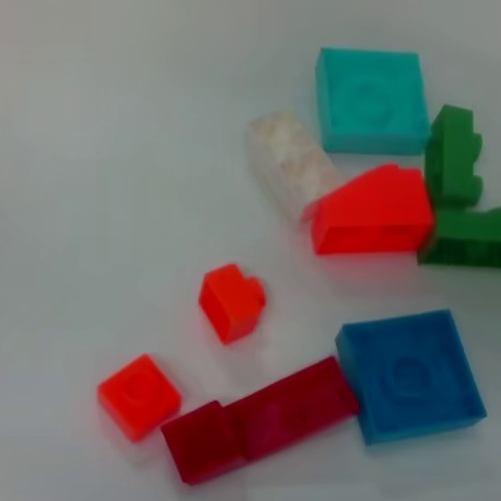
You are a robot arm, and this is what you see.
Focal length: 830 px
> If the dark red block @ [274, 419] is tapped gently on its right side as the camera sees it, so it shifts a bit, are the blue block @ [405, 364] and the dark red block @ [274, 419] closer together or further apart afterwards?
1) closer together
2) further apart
2)
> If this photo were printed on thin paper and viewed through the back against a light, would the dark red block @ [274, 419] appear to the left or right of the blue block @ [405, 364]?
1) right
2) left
1)
